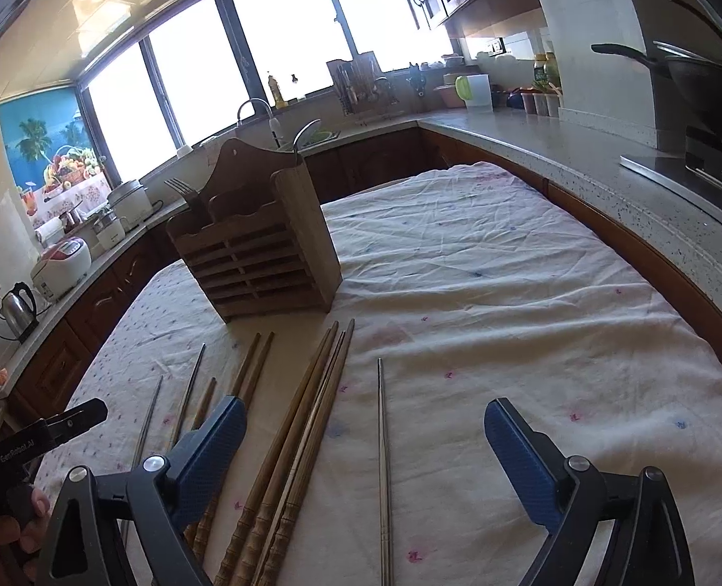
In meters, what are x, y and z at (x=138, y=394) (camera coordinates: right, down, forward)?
(-0.259, 0.112, 0.276)

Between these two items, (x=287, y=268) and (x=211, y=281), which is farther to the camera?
(x=211, y=281)

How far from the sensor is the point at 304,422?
19.8 centimetres

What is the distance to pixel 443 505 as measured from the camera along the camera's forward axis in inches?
5.03

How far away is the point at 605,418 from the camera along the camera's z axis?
129 millimetres

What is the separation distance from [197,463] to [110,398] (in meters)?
0.363

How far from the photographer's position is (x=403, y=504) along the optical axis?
0.441 feet

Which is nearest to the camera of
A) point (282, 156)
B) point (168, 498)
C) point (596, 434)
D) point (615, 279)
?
point (168, 498)

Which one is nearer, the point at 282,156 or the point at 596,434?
the point at 596,434

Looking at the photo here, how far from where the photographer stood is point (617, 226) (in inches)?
9.52

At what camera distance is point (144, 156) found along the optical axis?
1.746 meters

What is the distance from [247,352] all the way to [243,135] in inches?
69.54

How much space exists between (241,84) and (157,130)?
714 millimetres

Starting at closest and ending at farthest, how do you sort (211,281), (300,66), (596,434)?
1. (596,434)
2. (211,281)
3. (300,66)

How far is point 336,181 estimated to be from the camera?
1.287m

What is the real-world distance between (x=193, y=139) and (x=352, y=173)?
137.1 cm

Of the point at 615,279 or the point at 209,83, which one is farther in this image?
the point at 209,83

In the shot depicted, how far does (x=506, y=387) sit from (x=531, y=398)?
1.9 cm

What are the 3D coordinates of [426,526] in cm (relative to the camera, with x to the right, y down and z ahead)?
(3.3, 11.7, 12.1)

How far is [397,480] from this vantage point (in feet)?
0.484

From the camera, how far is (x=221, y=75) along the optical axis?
4.996 ft

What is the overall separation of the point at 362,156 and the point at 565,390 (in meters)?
1.256

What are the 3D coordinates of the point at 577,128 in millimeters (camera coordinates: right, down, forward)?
(509, -403, 522)
